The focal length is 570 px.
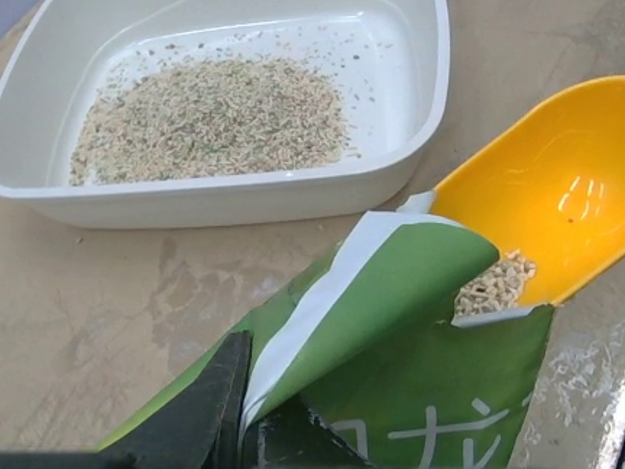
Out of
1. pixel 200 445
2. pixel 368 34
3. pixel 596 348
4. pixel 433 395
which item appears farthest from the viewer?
pixel 368 34

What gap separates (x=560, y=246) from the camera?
0.21m

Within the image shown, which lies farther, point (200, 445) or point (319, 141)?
point (319, 141)

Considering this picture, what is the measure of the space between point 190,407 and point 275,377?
0.052ft

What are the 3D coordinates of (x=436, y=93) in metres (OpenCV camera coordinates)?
(0.079, -0.091, 0.372)

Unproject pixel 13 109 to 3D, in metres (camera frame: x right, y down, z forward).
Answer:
(-0.252, -0.106, 0.465)

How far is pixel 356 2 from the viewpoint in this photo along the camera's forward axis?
0.53 m

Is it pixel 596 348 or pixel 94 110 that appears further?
pixel 94 110

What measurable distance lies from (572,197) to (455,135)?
9.63 inches

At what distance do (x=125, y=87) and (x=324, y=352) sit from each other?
20.07 inches

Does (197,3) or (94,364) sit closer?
(94,364)

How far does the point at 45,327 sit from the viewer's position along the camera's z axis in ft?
1.38

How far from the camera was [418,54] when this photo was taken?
1.572 ft

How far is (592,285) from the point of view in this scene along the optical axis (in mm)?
369

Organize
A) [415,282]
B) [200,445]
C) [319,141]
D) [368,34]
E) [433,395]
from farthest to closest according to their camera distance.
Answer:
[368,34] > [319,141] > [433,395] > [415,282] > [200,445]

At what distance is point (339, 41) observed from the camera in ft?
1.73

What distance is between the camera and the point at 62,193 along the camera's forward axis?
38.1 cm

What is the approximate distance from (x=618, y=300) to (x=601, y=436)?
3.47 inches

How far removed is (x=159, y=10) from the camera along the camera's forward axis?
559 millimetres

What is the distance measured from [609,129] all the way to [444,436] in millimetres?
125

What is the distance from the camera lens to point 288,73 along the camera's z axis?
0.52 meters

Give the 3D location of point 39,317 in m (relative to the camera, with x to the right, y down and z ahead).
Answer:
(-0.213, 0.065, 0.427)

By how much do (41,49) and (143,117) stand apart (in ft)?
0.36
